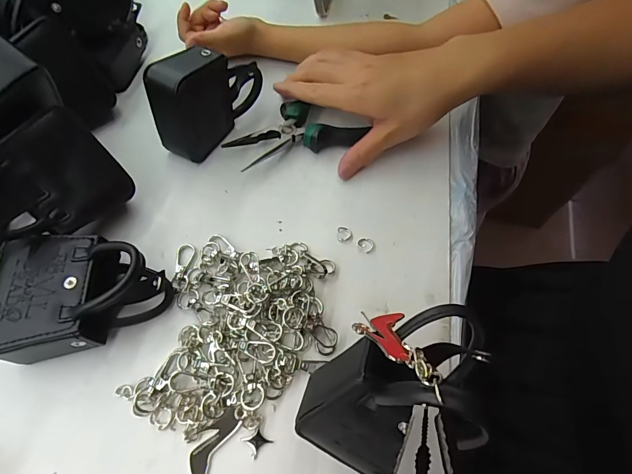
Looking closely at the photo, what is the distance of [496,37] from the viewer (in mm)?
312

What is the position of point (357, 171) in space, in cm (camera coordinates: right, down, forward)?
(3.7, -5.7, 33.6)

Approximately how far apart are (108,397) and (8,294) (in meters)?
0.09

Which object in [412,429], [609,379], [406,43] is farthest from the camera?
[406,43]

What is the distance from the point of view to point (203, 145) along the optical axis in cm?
32.5

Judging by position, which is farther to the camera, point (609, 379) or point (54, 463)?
point (609, 379)

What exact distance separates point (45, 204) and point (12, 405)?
4.93 inches

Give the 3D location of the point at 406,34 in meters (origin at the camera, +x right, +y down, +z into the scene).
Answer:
(0.089, -0.198, 0.375)

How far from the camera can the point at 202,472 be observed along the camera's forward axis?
22.1 centimetres

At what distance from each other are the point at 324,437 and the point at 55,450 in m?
0.16

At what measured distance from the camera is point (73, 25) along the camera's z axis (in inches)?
12.97

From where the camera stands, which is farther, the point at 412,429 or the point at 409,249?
the point at 409,249

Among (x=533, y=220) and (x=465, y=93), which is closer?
(x=465, y=93)

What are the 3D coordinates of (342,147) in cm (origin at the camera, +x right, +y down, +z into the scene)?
(2.4, -8.2, 35.3)

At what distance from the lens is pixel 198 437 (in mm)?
230

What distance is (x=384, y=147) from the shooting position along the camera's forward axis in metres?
0.33

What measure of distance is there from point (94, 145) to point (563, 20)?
383 mm

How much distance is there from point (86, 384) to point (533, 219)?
1327 millimetres

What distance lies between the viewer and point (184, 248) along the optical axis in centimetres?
29.1

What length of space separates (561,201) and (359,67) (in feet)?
3.64

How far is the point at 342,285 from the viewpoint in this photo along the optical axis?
0.944ft

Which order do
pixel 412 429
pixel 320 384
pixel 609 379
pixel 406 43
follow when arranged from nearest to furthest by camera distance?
pixel 412 429 < pixel 320 384 < pixel 609 379 < pixel 406 43

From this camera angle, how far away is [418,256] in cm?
30.1
